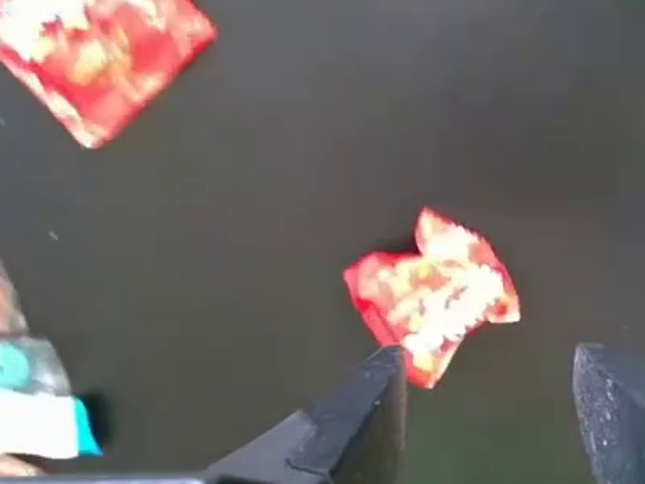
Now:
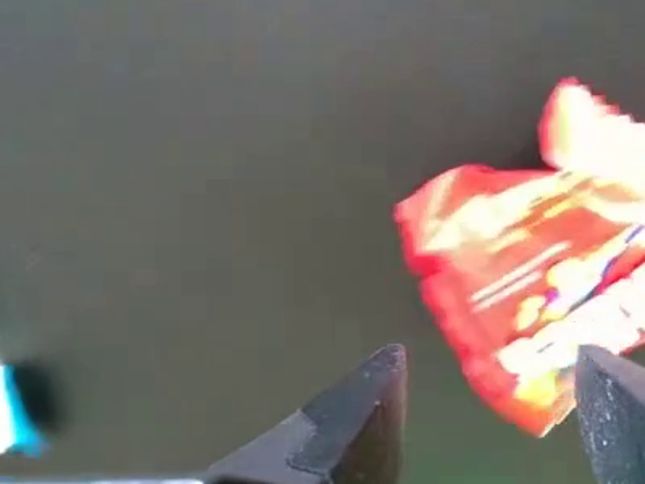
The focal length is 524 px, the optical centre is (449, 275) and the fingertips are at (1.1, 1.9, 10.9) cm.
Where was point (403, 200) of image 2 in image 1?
[347, 270]
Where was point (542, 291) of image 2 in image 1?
[419, 311]
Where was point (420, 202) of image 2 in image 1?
[357, 271]
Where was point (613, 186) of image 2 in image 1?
[448, 260]
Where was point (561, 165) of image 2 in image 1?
[424, 251]
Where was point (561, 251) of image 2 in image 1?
[426, 291]
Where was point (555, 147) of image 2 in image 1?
[420, 241]
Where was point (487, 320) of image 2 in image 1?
[397, 324]
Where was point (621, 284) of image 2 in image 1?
[455, 305]
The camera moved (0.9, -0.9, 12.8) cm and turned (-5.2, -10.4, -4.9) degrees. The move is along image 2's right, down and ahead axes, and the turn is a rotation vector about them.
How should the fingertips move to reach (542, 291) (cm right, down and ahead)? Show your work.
Same point in image 1: (419, 311)
Lens distortion: small, but the parallax is too slight for a reliable depth
Depth by eye ~ 11.4 cm
Right of the camera = (x - centre x) * depth / focal length = (542 - 449) * 11.4 / 524 = 2.0 cm
Down from the camera = (y - centre y) * depth / focal length = (291 - 275) * 11.4 / 524 = 0.3 cm
Offset = (right, down, depth) - fingertips = (2.0, 0.3, 11.4) - (1.1, 1.9, 10.9) = (0.9, -1.6, 0.5) cm
Between the fingers? maybe
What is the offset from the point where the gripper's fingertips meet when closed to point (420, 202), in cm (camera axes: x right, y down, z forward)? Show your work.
Same point in image 1: (357, 271)
Lens distortion: small
Corrected for the turn = (357, 271) rotated by (5.2, 10.4, 4.9) degrees = (455, 220)
Parallax in x = 455 - 420 = 35 px
Pixels from centre = 455 - 449 = 6 px
Depth = (focal length * move right - pixels from centre * move ahead) / parallax = (524 * 0.9 - 6 * 12.8) / 35 = (471.6 - 76.8) / 35 = 394.8 / 35 = 11.3 cm
Right of the camera = (x - centre x) * depth / focal length = (420 - 449) * 11.3 / 524 = -0.6 cm
Down from the camera = (y - centre y) * depth / focal length = (202 - 275) * 11.3 / 524 = -1.6 cm
Offset = (right, down, depth) - fingertips = (-0.6, -1.6, 11.3) - (1.1, 1.9, 10.9) = (-1.7, -3.5, 0.4) cm
Between the fingers? no
